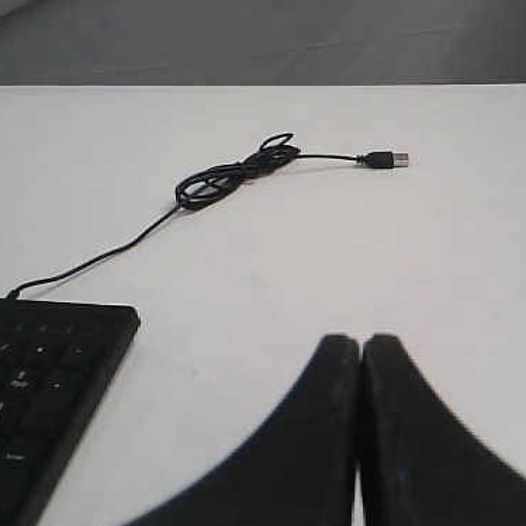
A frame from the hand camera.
**Question:** Does reaching the key at x=59, y=394 mean moving the hand left or right? Answer in a sentence.
**Answer:** To line up with the key at x=59, y=394, the gripper must shift left.

**Question:** How far in front of the end effector tip, along its axis, is the key at x=59, y=394 in cm? No need to be exact. Answer in a sentence.
**Answer:** Moving straight along its axis, the tool tip reaches the level of the key at x=59, y=394 after 18 centimetres.

